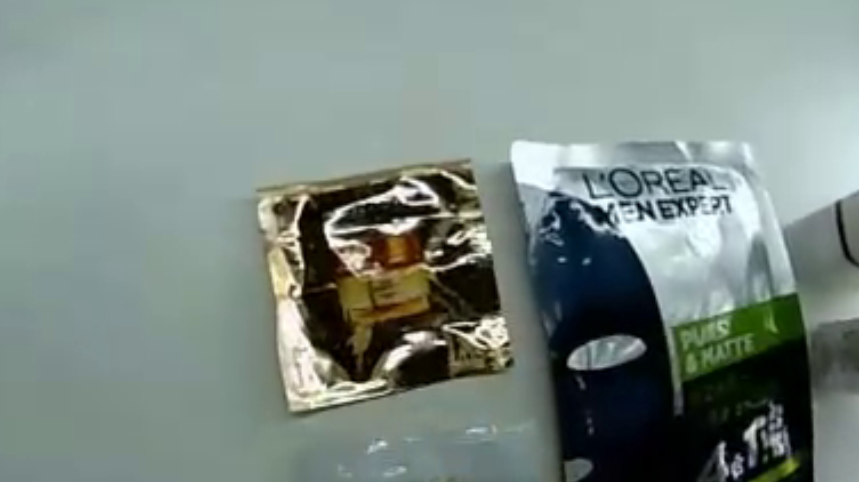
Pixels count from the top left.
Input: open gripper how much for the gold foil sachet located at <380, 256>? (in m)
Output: 0.062 m.
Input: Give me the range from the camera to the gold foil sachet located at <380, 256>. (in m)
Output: 0.134 m.
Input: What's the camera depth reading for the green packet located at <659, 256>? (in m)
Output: 0.139 m.
